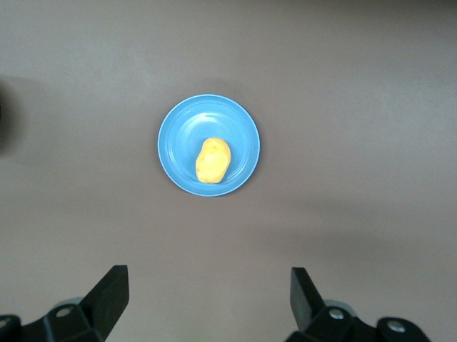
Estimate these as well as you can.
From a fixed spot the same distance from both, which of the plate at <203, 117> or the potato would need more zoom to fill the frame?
the potato

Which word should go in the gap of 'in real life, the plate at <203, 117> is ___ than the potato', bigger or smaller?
bigger

